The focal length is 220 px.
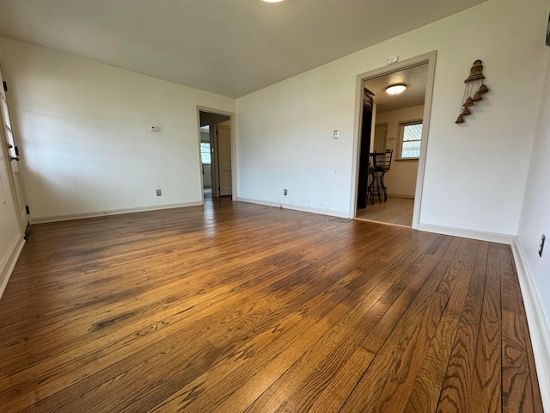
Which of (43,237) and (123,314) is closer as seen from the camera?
(123,314)

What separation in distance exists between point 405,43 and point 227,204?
403 cm

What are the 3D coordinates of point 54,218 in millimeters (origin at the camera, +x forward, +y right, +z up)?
(3285, -3287, -173)

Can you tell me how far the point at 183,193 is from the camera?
4.62 metres

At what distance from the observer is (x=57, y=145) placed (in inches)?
127

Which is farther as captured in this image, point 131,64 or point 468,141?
point 131,64

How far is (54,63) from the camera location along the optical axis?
3.12 meters

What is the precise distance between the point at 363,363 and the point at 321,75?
12.7ft

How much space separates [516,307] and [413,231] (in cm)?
161

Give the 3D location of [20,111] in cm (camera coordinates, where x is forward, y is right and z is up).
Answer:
(295, -341, 127)

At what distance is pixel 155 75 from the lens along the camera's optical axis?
12.8ft

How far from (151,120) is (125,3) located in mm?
2038

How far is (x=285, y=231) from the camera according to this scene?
9.25ft

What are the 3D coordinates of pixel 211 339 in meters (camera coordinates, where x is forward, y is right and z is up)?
(1.01, -0.29, -0.61)

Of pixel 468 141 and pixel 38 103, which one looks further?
pixel 38 103

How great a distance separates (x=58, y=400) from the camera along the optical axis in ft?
2.39

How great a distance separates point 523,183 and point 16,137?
5963 millimetres

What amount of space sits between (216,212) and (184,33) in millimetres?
2611

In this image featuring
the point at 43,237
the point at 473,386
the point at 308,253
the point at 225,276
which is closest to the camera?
the point at 473,386

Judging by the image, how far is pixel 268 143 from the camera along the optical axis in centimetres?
463

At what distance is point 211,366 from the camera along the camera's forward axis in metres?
0.87

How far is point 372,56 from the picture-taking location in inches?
118

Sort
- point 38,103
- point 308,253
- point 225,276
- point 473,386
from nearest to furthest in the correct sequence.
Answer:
point 473,386
point 225,276
point 308,253
point 38,103
